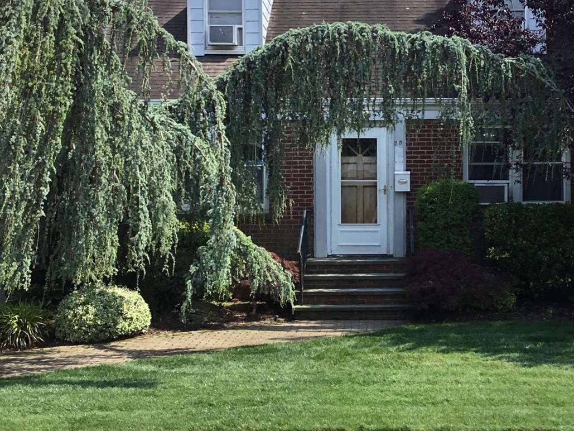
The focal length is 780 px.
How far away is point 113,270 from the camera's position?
1022 centimetres

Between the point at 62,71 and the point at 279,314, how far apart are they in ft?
18.5

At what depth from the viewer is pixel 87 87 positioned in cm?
887

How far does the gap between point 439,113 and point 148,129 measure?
4.66 metres

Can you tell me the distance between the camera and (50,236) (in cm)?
1086

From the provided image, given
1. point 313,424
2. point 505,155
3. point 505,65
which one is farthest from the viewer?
point 505,155

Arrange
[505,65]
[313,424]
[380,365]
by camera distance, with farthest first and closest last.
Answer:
[505,65]
[380,365]
[313,424]

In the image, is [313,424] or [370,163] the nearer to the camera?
[313,424]

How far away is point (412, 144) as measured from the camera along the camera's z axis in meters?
14.2

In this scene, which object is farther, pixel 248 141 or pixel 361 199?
pixel 361 199

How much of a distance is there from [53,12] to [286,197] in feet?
17.1

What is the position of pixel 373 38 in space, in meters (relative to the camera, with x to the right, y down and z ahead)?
(1.17, -2.40, 10.52)

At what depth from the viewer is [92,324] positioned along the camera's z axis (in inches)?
441

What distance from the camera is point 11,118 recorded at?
8315mm

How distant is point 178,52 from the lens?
1027 cm

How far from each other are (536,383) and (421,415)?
1.59 m

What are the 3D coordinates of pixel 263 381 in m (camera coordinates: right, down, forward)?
(-0.24, 1.71, 8.25)

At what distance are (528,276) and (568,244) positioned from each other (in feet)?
2.68

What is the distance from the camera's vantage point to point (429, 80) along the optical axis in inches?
417

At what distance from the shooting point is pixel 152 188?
9.92 meters

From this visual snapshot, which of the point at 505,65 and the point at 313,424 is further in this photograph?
the point at 505,65

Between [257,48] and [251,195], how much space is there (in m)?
2.10

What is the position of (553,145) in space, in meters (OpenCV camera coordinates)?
(3.79, -0.99, 10.82)
